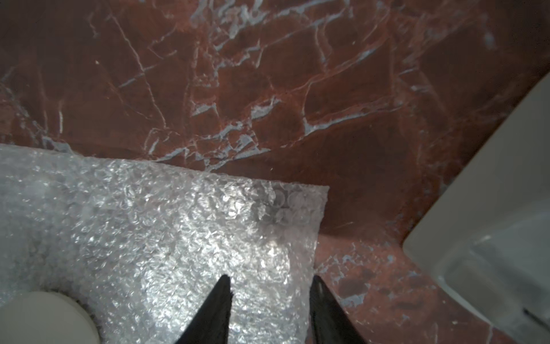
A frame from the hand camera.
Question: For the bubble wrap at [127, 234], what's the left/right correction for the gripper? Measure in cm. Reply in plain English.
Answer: Roughly 10.4 cm left for the bubble wrap at [127, 234].

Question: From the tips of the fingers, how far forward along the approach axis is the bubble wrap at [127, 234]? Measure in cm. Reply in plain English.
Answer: The bubble wrap at [127, 234]: 4.4 cm.

